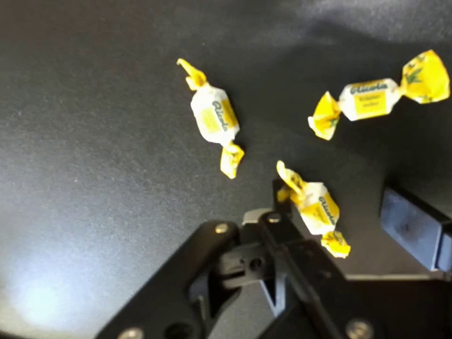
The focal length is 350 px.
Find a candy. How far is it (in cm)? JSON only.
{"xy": [211, 105], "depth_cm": 15.1}
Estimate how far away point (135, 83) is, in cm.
16.9
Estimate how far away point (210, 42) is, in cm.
15.6
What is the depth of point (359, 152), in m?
0.160
